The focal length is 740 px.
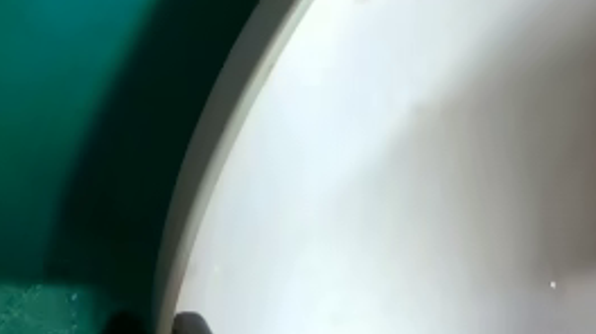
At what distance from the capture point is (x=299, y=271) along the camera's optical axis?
0.12m

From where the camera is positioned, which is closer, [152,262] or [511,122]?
[152,262]

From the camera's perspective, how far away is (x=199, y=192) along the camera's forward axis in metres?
0.10

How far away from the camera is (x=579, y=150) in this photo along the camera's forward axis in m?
0.14

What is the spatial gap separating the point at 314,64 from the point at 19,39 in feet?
0.13

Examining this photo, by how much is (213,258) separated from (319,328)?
0.090 ft

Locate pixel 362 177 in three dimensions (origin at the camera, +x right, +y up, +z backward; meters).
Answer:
(0.009, -0.001, -0.117)

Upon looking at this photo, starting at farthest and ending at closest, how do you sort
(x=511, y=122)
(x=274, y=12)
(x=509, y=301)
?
(x=509, y=301)
(x=511, y=122)
(x=274, y=12)

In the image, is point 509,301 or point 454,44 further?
point 509,301

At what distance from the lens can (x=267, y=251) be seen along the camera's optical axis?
112 mm

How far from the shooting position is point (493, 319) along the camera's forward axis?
0.15m

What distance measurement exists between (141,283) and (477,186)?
0.06 metres

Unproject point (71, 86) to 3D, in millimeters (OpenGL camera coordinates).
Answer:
(-29, 10, -89)

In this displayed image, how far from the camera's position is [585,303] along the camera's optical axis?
0.530 feet

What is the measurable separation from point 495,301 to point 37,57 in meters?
0.10

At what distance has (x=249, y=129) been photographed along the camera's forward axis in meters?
0.10

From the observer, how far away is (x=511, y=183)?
0.14 metres

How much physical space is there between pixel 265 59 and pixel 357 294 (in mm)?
48

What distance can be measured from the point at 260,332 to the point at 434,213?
35 millimetres

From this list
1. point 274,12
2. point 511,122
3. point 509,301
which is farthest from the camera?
point 509,301

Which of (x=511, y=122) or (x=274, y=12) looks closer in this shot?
(x=274, y=12)

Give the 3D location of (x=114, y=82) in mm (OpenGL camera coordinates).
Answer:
(-24, 11, -92)

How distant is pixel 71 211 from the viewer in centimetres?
9.7
